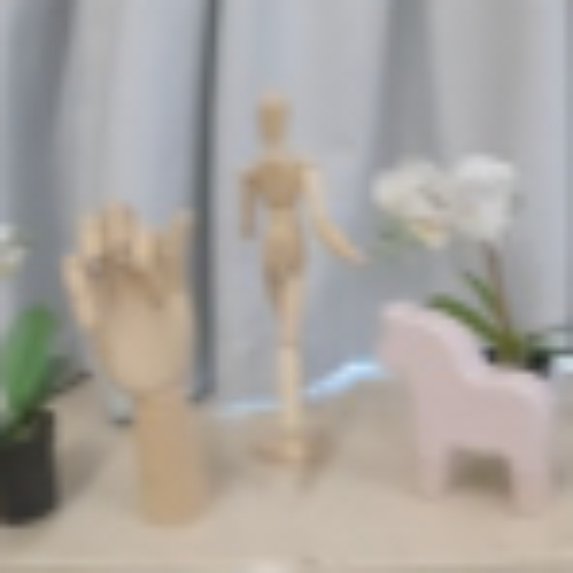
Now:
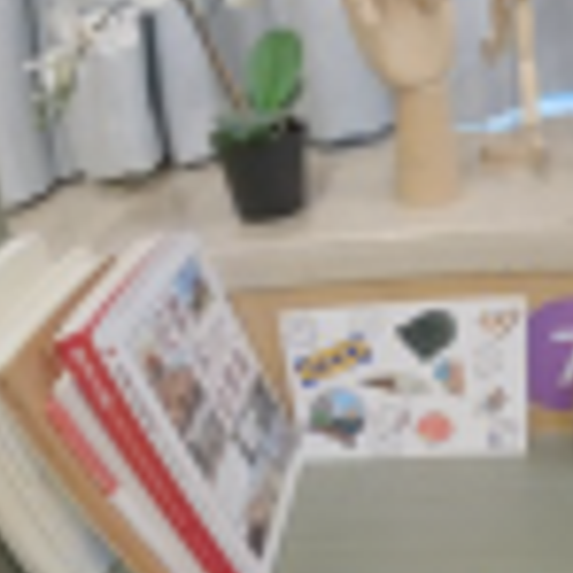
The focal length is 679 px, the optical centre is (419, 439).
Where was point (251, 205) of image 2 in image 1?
[3, 503]
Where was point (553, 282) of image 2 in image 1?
out of view
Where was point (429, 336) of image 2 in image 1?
out of view
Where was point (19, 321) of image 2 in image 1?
out of view
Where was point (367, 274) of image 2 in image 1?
out of view
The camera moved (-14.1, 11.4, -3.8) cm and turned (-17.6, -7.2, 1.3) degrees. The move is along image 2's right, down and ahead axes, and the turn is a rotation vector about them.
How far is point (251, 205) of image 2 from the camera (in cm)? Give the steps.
In image 1: (3, 503)
Lens distortion: too large to triangulate
Depth by eye ≈ 56.5 cm
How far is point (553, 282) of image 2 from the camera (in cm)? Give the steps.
In image 1: out of view, so can't triangulate
Depth by eye ≈ 55.1 cm
